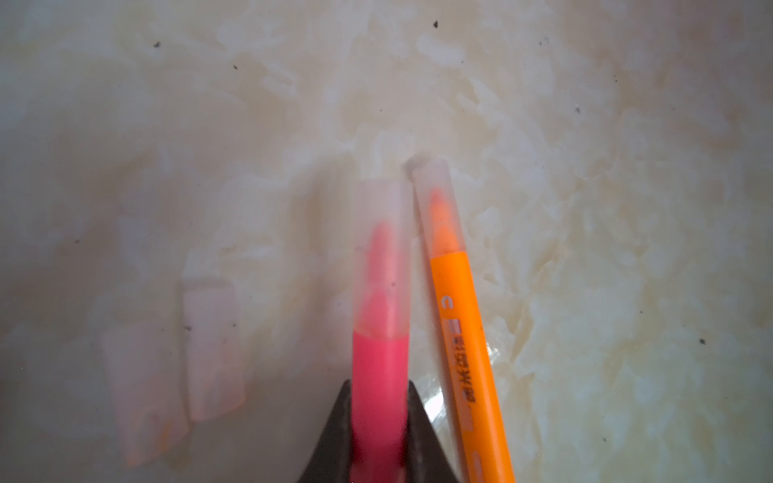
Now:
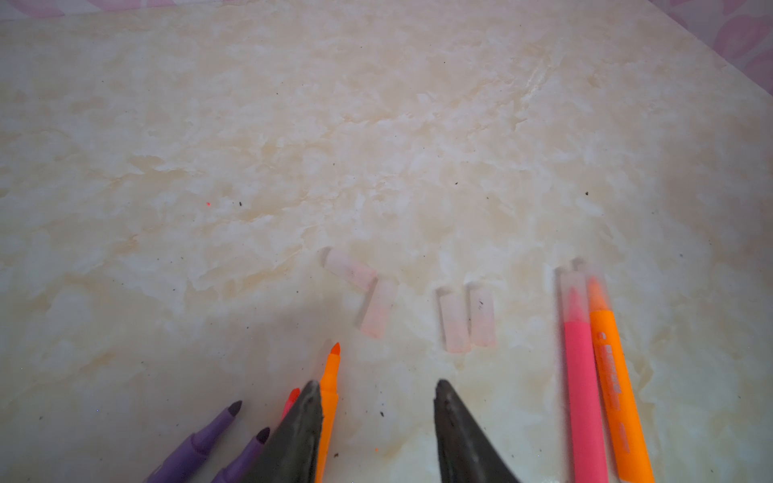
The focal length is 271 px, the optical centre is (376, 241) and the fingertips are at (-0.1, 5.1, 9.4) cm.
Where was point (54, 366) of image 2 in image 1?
out of view
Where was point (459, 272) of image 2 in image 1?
[170, 255]
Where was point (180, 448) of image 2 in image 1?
out of view
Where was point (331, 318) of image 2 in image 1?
out of view
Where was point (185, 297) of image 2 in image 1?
out of view
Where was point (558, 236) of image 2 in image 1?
[383, 120]
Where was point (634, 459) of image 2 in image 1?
out of view
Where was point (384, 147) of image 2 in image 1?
out of view
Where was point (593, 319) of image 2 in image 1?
[434, 274]
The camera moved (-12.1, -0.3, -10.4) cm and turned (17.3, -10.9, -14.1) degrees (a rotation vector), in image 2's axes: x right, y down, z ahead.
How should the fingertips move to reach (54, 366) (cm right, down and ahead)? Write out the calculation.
In image 1: out of view, so can't triangulate
Estimated depth: about 16.1 cm
Right of the camera: about -19.2 cm
Down from the camera: about 7.0 cm
Offset = (right, down, depth) - fingertips = (-19.2, 7.0, 16.1) - (-0.1, 5.1, 9.4) = (-19.1, 1.9, 6.7) cm
Would the fingertips close on that exact spot? no
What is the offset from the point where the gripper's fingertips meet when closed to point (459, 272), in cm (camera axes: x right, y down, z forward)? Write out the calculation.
In image 1: (170, 255)
Lens distortion: small
With the camera's turn undone = (170, 255) rotated by (-17.3, 10.9, 14.1) degrees = (229, 292)
Disparity in x = 229 - 459 = -230 px
Pixels from centre = 229 - 376 = -147 px
Depth = (focal length * move right - pixels from centre * move ahead) / disparity = (271 * (-12.1) - (-147) * (-10.4)) / (-230) = (-3279.1 - 1528.8) / (-230) = -4807.9 / (-230) = 20.9 cm
Right of the camera: about 6.4 cm
Down from the camera: about 2.2 cm
Offset = (right, down, depth) - fingertips = (6.4, 2.2, 20.9) - (-0.1, 5.1, 9.4) = (6.5, -2.9, 11.5) cm
Would the fingertips close on that exact spot? no
